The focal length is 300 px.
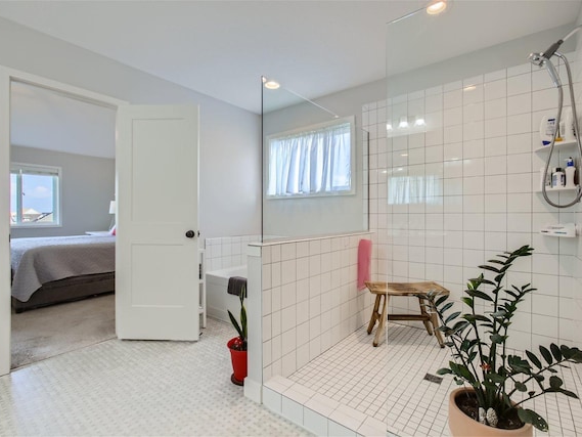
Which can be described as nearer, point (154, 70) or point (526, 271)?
point (526, 271)

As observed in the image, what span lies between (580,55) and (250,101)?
276 cm

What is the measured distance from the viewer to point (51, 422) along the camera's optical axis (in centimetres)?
151

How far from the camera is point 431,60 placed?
235 centimetres

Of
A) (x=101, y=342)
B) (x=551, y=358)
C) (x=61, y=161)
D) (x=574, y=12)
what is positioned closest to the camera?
(x=551, y=358)

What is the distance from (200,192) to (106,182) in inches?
179

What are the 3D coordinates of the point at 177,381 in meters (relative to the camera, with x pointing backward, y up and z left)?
(-1.87, -0.99, 0.69)

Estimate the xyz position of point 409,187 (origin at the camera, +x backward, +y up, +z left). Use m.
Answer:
(-2.44, 0.25, -0.96)

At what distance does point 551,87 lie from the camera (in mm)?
1923

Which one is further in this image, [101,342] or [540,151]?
[101,342]

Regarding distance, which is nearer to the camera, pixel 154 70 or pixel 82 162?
pixel 154 70

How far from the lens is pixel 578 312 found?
178cm

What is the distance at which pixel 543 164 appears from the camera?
1982mm

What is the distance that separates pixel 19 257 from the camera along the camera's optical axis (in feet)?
10.6

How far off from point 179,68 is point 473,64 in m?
2.41

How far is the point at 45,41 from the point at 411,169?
9.41 feet

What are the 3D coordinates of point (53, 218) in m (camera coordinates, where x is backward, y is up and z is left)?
(-5.97, 0.00, 4.60)

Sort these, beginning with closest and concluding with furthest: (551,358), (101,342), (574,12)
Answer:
(551,358), (574,12), (101,342)

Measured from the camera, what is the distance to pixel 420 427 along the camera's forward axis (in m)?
1.37

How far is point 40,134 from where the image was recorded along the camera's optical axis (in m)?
4.86

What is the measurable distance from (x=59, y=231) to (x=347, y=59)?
624cm

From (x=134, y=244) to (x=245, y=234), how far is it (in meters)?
1.38

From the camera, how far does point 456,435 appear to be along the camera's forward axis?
3.61ft
